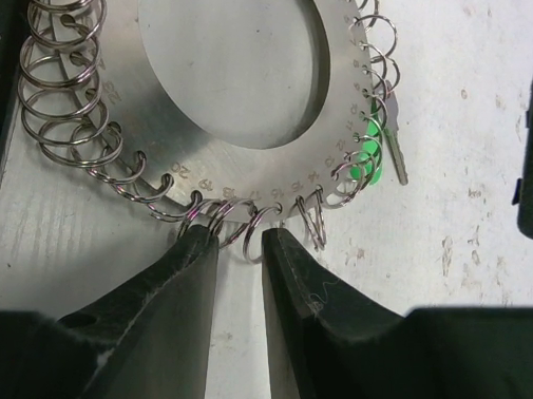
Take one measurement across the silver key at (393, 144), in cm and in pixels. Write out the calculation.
True size ~ 4.2 cm
Edges: (387, 99), (399, 181)
Size in the image = sqrt((399 - 387)**2 + (181 - 99)**2) = 83 px
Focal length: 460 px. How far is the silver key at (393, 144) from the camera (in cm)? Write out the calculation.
Depth = focal length * true size / size in the image = 460 * 4.2 / 83 = 23.3 cm
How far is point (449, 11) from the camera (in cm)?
28.0
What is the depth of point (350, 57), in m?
0.21
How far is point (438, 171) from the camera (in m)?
0.26
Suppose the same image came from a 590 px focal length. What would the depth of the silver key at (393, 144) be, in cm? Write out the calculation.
Depth = focal length * true size / size in the image = 590 * 4.2 / 83 = 29.9 cm
